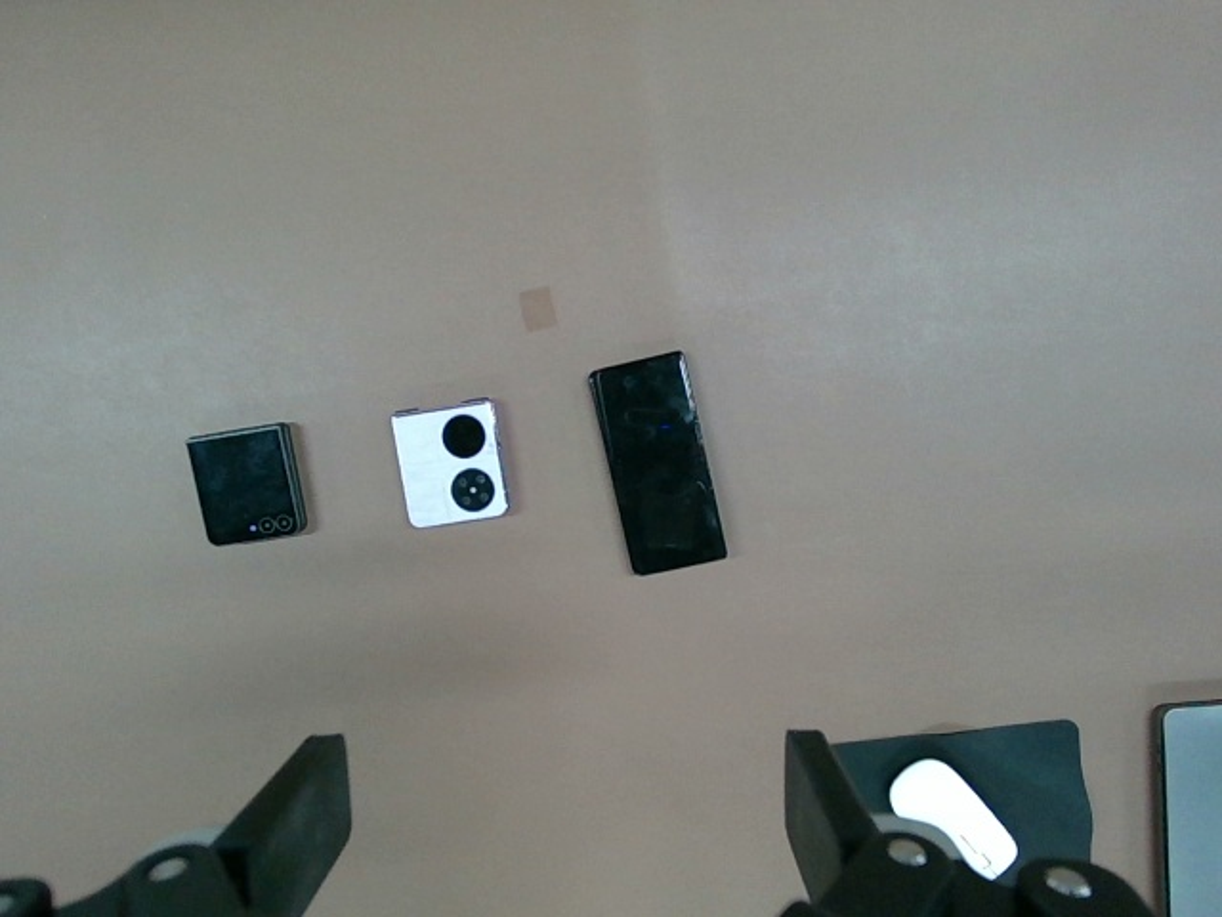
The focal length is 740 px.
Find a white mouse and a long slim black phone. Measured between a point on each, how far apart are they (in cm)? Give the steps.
White mouse: pixel (951, 814), depth: about 54.7 cm
Long slim black phone: pixel (657, 463), depth: about 54.4 cm
Gap across the image: about 34.2 cm
Depth gap = 54.7 - 54.4 = 0.3 cm
Total distance = sqrt(gap across the image^2 + depth gap^2) = sqrt(34.2^2 + 0.3^2) = 34.2 cm
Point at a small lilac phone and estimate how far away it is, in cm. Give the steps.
Pixel: (453, 467)
Edges: (442, 410), (460, 521)
Size in the image = sqrt((460 - 442)^2 + (521 - 410)^2) = 112 px
Actual size: about 8.2 cm
Depth = focal length * actual size / size in the image = 740 * 8.2 / 112 = 54.2 cm
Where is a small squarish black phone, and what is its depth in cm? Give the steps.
Pixel: (247, 486)
Edges: (238, 430), (257, 539)
Size in the image = sqrt((257 - 238)^2 + (539 - 430)^2) = 111 px
Actual size: about 8.2 cm
Depth = focal length * actual size / size in the image = 740 * 8.2 / 111 = 54.7 cm
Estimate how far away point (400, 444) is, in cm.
53.8
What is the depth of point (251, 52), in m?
0.524
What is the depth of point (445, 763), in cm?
57.1
